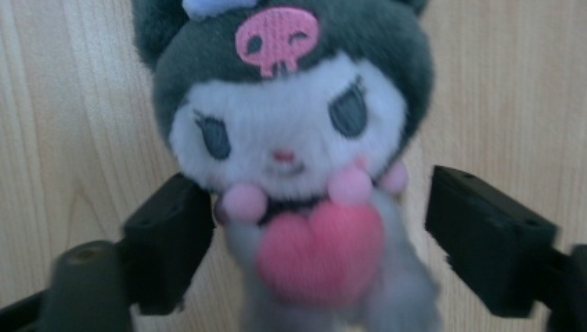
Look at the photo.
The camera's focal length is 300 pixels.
### To head to the plush toy, should the pink heart move down or up in the image?
up

### Quick check: is the pink heart narrow enough for fingers that open to 3.9 cm?
yes

